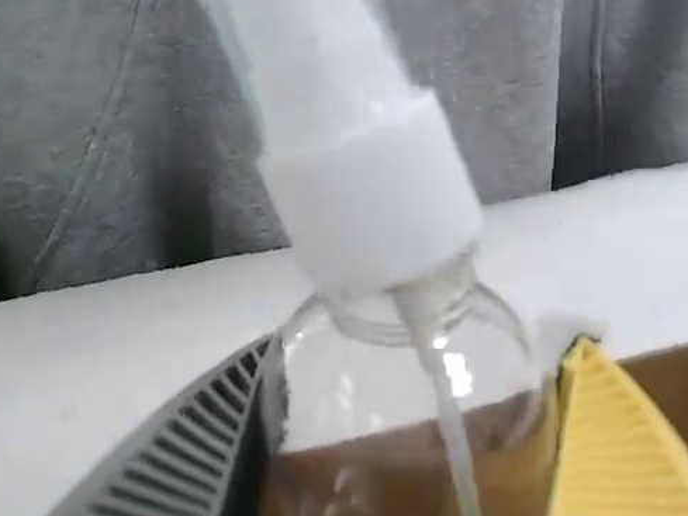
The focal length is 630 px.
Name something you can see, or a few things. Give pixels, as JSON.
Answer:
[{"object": "clear bottle", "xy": [383, 463]}]

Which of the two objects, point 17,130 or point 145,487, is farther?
point 17,130

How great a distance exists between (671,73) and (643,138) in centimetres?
4.0

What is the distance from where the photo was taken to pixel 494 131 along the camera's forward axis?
0.301 m

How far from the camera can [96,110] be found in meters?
0.272

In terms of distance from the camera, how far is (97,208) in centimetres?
29.8

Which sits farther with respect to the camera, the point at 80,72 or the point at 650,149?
the point at 650,149

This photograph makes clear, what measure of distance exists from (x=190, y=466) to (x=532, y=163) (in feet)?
0.851

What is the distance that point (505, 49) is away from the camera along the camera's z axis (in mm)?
288

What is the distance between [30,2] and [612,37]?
284 millimetres

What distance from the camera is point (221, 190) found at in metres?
0.296

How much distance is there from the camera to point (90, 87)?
26.7 cm

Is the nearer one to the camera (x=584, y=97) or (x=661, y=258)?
(x=661, y=258)

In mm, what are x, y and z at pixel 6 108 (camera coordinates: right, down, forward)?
(-142, -63, 267)

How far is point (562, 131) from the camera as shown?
358 mm

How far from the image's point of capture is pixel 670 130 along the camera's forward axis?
369 millimetres

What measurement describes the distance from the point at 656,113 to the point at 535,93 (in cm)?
11.2

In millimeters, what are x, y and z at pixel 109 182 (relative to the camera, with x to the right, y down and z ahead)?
(-108, -35, 291)
